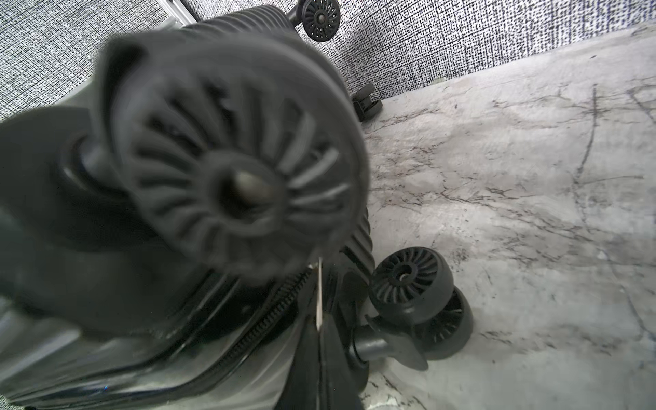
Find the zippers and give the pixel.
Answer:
(263, 322)

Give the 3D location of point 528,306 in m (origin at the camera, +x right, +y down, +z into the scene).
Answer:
(0.122, 0.059, 0.135)

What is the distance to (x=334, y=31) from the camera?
36.7 centimetres

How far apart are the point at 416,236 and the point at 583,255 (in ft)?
0.330

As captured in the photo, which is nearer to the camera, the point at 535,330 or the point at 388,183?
the point at 535,330

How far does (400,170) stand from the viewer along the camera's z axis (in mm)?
280

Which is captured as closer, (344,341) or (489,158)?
(344,341)

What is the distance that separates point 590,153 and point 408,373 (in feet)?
0.631

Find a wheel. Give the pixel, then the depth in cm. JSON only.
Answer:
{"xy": [412, 281], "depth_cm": 13.0}

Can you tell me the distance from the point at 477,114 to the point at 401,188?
0.377 feet

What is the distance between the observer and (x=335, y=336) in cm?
7.3

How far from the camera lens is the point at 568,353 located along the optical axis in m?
0.115

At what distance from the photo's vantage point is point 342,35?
1.389 feet

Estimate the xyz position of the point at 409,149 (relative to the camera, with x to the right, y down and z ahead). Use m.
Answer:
(0.115, -0.059, 0.294)

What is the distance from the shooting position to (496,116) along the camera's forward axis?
239mm

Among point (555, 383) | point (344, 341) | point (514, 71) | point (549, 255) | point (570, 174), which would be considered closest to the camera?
point (344, 341)

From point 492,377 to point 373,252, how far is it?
0.119 m

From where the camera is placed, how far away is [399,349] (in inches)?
5.11

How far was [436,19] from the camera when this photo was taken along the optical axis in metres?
0.322
